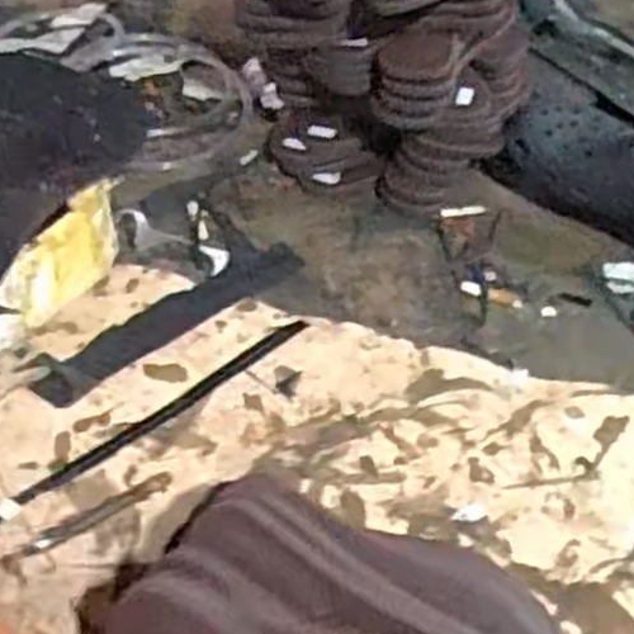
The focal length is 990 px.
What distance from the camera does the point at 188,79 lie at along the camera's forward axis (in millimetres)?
1071

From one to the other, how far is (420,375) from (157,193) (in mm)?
328

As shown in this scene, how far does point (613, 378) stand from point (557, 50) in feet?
1.488

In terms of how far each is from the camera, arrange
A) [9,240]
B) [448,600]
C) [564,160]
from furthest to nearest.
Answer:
[564,160] → [9,240] → [448,600]

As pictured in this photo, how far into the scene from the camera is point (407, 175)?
93.1cm

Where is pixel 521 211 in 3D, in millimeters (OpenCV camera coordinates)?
(193, -100, 919)

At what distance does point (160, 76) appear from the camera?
1074 millimetres

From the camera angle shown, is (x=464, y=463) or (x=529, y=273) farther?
(x=529, y=273)

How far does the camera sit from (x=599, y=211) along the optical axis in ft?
2.935

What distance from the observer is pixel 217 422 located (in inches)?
29.70

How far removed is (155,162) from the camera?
97.4 centimetres

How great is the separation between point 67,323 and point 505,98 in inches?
18.37

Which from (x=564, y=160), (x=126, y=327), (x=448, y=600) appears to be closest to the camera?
(x=448, y=600)

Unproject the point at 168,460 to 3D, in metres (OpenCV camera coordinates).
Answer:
(-0.108, 0.105, 0.736)

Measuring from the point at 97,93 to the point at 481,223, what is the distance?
0.365m

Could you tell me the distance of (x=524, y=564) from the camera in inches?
26.96

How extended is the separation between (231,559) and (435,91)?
50.1 cm

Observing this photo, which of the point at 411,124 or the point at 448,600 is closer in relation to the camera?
the point at 448,600

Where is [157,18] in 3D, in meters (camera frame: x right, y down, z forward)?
(-0.181, -0.341, 1.130)

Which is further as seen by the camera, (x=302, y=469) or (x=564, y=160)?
(x=564, y=160)

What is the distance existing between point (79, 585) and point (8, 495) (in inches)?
3.47

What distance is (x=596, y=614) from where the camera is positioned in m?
0.663

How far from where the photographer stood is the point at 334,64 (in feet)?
2.949
